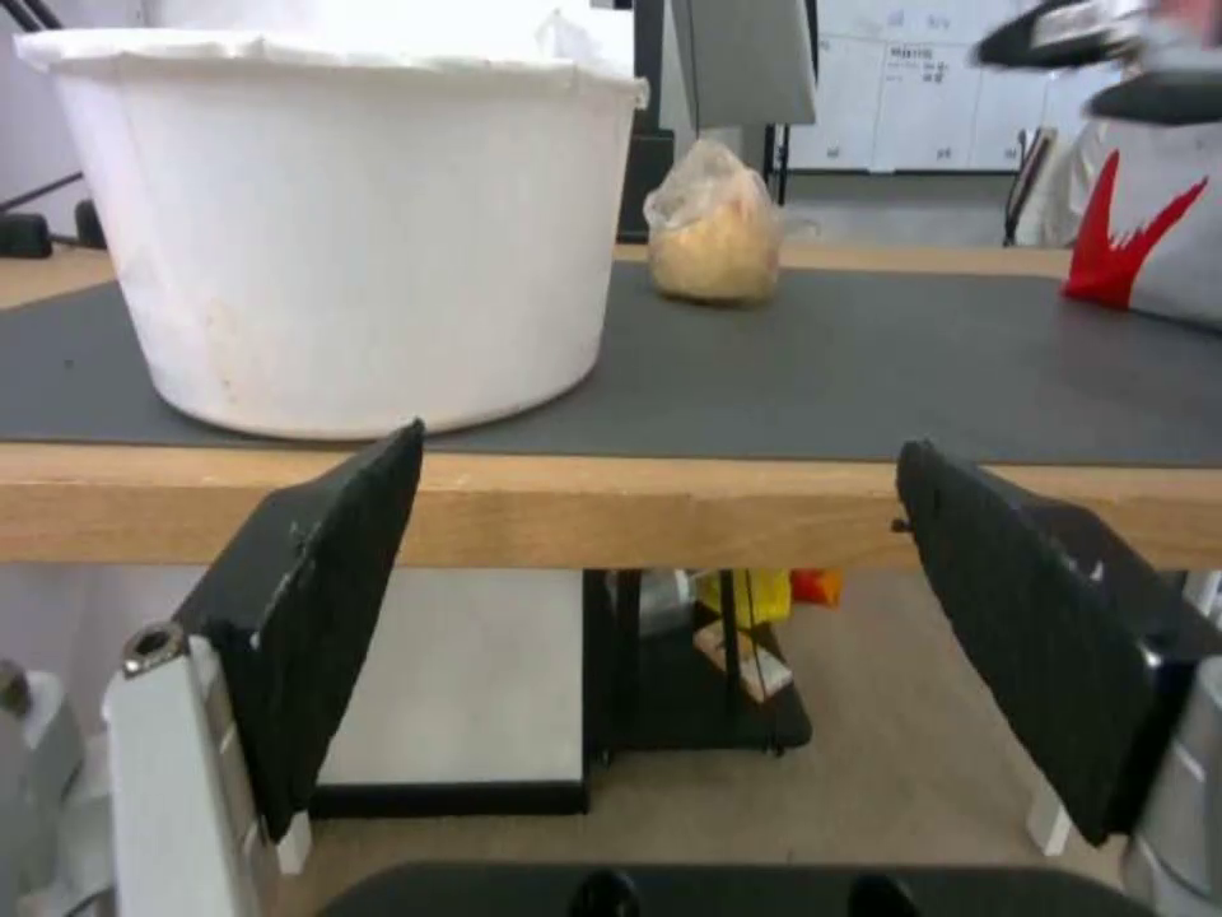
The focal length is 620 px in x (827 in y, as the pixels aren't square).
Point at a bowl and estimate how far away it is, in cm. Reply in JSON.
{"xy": [345, 228], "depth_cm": 18.3}
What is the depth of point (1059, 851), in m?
1.046
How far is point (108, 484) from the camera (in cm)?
19.1
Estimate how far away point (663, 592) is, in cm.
138.5
